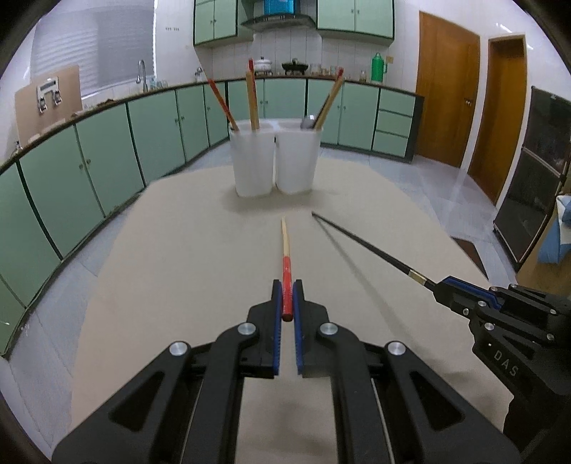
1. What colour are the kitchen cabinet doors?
Pale green
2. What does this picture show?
A robot gripper reaches over a pale table in a kitchen, with long thin sticks on the table and a white two-part holder with more sticks in it at the far end.
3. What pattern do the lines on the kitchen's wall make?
A grid of square tiles
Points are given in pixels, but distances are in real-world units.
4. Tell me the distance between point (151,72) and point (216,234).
94.6 inches
